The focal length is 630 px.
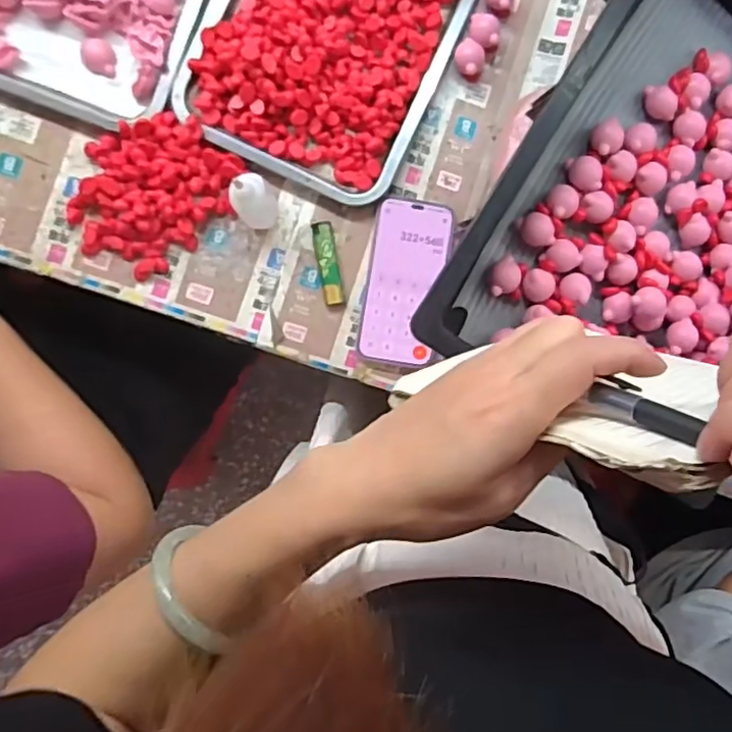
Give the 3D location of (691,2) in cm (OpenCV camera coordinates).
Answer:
(31.1, -34.6, 53.8)

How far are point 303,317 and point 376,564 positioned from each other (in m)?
0.339

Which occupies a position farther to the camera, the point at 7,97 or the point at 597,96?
the point at 7,97

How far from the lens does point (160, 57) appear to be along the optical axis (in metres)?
0.625

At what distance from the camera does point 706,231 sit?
54.1 cm

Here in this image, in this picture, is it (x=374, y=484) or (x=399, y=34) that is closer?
(x=374, y=484)

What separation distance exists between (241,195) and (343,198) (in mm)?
95

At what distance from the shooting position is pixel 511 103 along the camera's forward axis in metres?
0.616

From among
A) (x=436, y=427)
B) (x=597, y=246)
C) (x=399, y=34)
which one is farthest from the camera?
(x=399, y=34)

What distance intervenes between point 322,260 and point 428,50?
0.230 m

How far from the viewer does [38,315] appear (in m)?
0.700

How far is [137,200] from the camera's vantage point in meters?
0.632

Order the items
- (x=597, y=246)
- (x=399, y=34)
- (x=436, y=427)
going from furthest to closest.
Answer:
(x=399, y=34), (x=597, y=246), (x=436, y=427)

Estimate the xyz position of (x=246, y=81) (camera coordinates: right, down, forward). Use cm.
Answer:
(-9.9, -26.2, 59.9)

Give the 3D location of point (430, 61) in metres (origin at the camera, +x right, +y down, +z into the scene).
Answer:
(0.071, -0.301, 0.609)

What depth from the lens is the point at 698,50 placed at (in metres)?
0.540

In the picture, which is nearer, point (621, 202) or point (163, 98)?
point (621, 202)

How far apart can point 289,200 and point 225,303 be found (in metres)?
0.118

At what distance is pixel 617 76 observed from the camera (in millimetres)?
533

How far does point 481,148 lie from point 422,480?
482 millimetres

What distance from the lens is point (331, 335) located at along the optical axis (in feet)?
2.098

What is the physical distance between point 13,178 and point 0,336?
168 millimetres

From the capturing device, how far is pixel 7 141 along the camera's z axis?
0.663 metres
